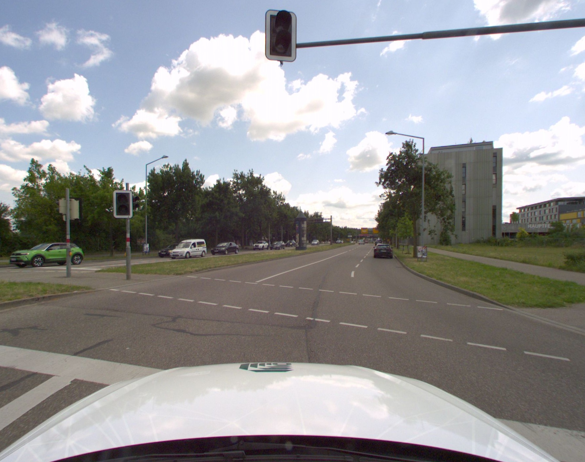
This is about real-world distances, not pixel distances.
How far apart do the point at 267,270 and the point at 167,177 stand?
949 inches

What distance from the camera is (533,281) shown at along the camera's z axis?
41.9ft

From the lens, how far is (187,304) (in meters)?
7.06

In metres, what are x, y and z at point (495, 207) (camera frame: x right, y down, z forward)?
(48.07, -5.50, 81.87)

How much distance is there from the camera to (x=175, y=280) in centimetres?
1082

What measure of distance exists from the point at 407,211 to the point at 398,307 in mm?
24374

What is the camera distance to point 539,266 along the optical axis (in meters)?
20.3

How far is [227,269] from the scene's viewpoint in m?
15.1

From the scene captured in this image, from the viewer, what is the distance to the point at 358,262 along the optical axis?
80.6 ft

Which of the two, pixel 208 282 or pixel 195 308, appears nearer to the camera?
pixel 195 308

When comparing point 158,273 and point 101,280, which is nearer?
point 101,280

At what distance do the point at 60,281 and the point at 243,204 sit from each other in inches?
1703

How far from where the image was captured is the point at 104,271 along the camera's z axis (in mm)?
13748

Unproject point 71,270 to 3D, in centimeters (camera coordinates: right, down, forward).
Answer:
(-1094, 190, 1454)

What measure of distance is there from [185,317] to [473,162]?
301 feet

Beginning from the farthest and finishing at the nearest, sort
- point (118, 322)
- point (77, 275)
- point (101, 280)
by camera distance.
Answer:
1. point (77, 275)
2. point (101, 280)
3. point (118, 322)

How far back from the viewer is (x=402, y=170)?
28887 millimetres

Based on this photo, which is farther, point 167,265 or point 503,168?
point 503,168

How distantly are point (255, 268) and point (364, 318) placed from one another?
10.5 m

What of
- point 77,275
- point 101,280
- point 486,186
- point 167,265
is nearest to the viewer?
point 101,280

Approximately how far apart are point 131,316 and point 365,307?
5.29 m

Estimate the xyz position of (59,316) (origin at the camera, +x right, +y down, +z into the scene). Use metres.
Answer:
(-4.51, 1.62, 5.63)

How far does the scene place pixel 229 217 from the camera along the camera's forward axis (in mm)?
49085
